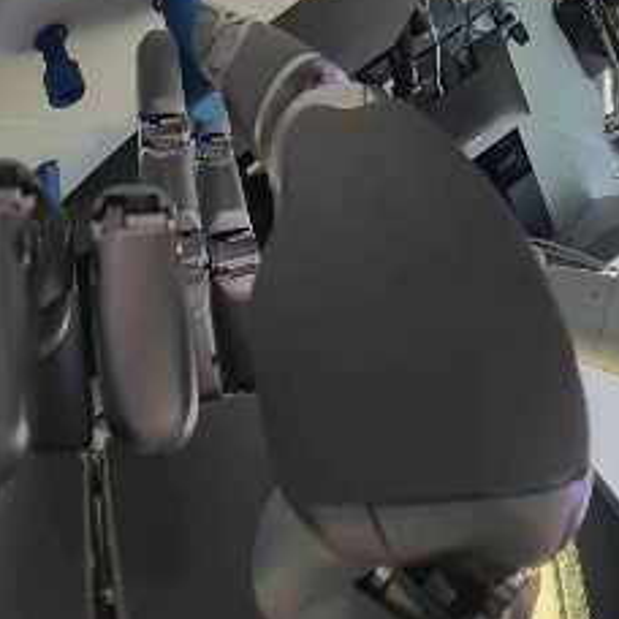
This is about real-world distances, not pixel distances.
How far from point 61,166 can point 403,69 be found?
27.65 inches

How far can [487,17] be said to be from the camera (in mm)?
1255

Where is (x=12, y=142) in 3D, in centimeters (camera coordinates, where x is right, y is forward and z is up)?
(-13.4, 12.3, 5.1)

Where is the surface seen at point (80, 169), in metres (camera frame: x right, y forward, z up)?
(-0.156, 0.210, 0.068)

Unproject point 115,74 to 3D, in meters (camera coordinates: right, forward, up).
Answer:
(-0.089, 0.135, 0.080)

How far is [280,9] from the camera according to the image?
0.187 meters

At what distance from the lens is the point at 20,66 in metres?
0.087

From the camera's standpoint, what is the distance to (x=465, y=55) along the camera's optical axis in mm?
1291

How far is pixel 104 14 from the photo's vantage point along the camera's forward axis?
9.4 cm

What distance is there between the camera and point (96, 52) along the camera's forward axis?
0.110 metres

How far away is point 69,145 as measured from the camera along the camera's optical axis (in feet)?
0.543

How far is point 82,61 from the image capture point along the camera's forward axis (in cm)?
10.9

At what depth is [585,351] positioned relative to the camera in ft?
1.222
